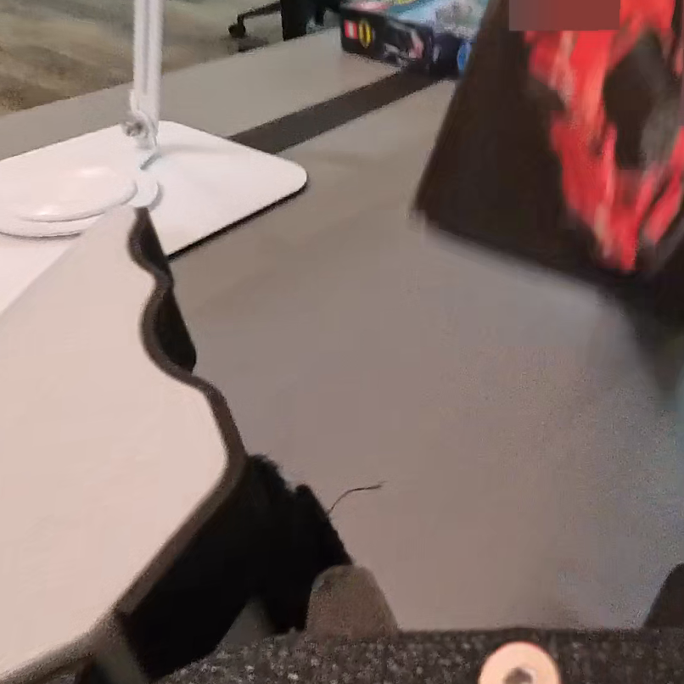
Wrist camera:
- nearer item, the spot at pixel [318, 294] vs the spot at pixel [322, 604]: The spot at pixel [322, 604].
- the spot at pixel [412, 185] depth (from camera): 44.8 cm.
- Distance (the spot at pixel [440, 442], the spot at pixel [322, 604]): 21.7 cm.
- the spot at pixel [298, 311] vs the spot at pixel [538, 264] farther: The spot at pixel [298, 311].
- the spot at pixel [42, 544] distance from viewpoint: 7.8 cm.
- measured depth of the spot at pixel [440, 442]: 27.9 cm.
